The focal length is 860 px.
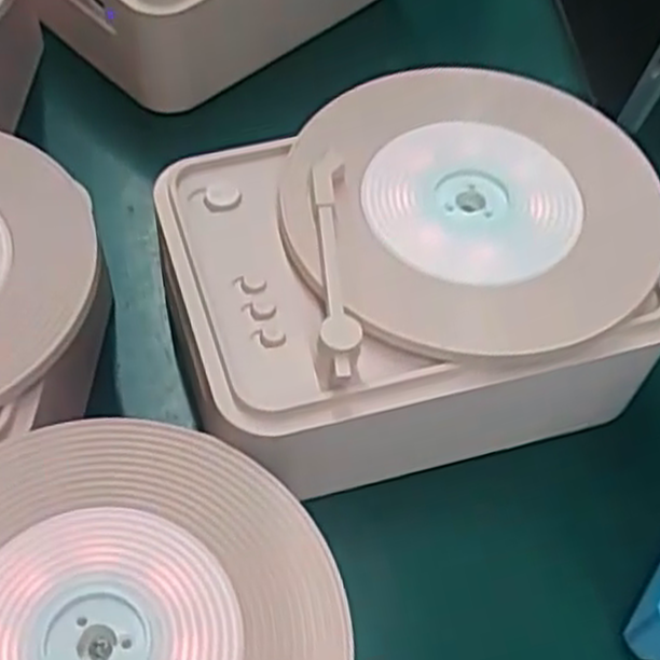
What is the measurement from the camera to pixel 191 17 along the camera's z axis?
11.63 inches

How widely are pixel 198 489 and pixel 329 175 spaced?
9.6 cm

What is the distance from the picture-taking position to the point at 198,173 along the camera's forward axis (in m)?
0.249

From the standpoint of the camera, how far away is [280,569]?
0.175 metres

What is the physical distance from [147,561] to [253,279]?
8.4cm

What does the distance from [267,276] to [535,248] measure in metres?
0.070

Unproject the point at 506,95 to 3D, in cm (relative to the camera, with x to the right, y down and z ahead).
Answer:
(5.0, -6.7, 26.8)

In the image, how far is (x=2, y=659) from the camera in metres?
0.160

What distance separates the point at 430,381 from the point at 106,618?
0.095 metres

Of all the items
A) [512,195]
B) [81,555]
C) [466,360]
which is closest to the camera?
[81,555]

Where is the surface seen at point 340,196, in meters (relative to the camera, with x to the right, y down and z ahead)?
(0.002, -0.035, 0.238)

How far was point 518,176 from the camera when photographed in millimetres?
249

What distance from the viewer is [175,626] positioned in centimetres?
16.7

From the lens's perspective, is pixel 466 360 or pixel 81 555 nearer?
pixel 81 555

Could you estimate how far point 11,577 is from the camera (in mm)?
170

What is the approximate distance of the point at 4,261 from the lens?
0.218 metres

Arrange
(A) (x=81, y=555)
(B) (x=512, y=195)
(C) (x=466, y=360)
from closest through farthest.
(A) (x=81, y=555), (C) (x=466, y=360), (B) (x=512, y=195)

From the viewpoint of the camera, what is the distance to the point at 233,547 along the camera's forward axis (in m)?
0.178

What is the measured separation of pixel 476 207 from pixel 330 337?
6.6 cm

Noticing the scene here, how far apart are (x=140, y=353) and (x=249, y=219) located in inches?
2.20

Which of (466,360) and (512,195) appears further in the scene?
(512,195)

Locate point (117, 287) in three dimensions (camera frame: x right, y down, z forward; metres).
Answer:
(-0.069, -0.013, 0.276)
